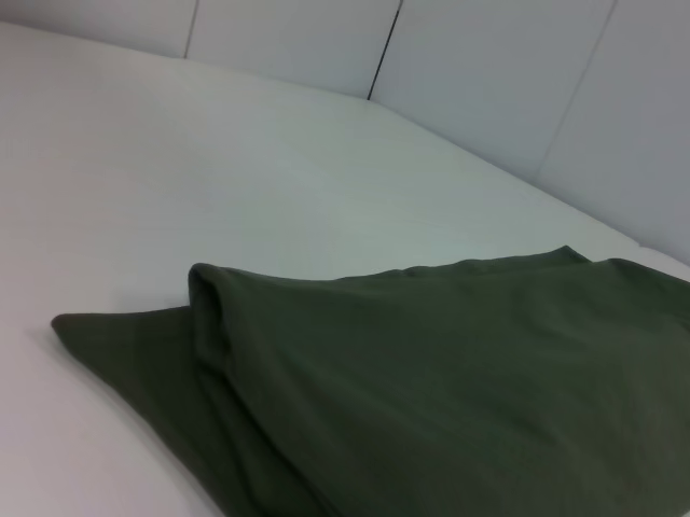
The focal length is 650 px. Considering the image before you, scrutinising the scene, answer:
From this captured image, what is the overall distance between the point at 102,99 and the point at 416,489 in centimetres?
52.1

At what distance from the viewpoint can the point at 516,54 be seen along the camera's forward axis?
102.3 centimetres

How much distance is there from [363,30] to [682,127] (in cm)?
55.9

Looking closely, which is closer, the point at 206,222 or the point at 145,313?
the point at 145,313

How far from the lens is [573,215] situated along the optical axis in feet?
2.90

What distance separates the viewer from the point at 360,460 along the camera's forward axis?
262 millimetres

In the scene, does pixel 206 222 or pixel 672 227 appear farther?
pixel 672 227

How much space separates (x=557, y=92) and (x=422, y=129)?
23.4 cm

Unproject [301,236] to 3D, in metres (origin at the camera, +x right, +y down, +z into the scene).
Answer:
(-0.027, -0.020, 0.481)

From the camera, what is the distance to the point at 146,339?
0.28m

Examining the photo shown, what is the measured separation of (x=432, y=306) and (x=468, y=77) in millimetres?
755

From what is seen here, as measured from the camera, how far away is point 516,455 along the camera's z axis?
0.31 metres

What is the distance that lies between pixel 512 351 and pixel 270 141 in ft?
1.30

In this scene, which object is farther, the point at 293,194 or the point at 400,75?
the point at 400,75

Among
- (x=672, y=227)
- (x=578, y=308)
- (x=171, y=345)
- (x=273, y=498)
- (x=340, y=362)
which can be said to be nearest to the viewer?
(x=273, y=498)

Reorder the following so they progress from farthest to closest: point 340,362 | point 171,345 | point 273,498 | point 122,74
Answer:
point 122,74
point 340,362
point 171,345
point 273,498

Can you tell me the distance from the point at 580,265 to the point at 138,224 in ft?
1.27

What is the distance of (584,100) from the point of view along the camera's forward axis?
0.94 metres

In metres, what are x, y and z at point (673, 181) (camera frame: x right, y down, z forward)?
(0.432, -0.105, 0.855)

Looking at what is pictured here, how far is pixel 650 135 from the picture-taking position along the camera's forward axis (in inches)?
34.45

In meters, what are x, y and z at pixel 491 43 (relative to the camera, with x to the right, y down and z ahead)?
(0.245, -0.352, 1.058)

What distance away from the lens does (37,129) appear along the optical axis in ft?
1.66

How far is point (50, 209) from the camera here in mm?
387
